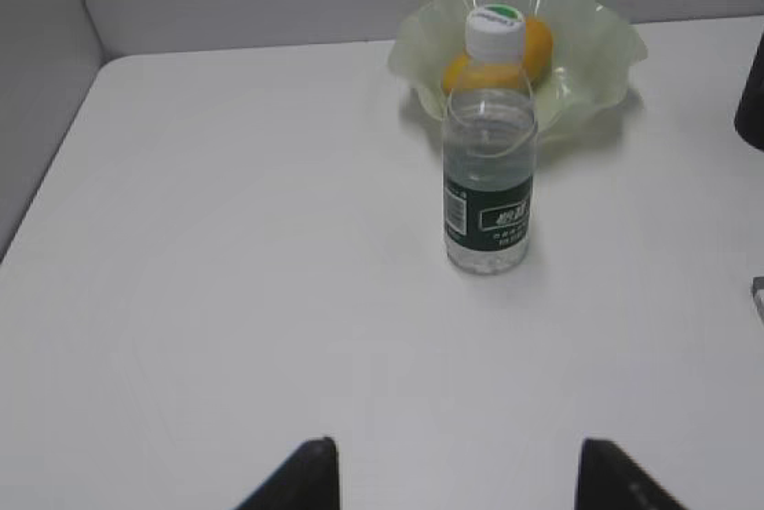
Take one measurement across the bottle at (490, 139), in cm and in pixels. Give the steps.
Actual size ≈ 5.5 cm
Edge pixels: (443, 139), (536, 139)
Size in pixels = 536 - 443 = 93 px
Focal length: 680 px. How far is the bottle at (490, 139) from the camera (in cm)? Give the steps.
Distance from the camera = focal length * actual size / size in pixels = 680 * 5.5 / 93 = 40.2 cm
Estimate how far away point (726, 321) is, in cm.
44.0
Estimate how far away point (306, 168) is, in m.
0.557
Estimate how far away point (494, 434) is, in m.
0.391
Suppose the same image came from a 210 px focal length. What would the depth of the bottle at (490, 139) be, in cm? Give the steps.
Distance from the camera = focal length * actual size / size in pixels = 210 * 5.5 / 93 = 12.4 cm
